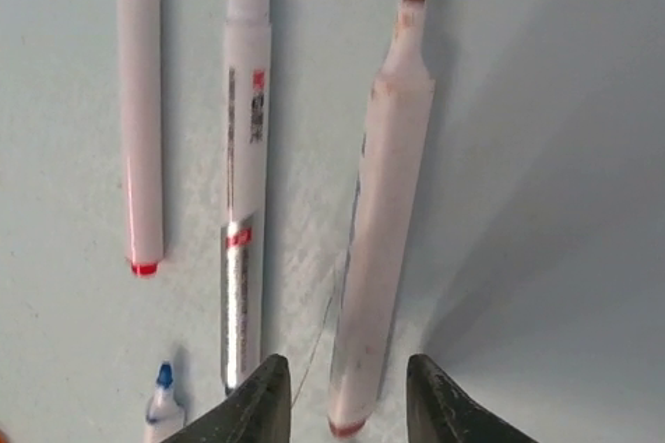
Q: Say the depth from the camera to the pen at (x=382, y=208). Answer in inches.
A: About 5.0 inches
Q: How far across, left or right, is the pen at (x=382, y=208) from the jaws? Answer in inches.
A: Right by 0.3 inches
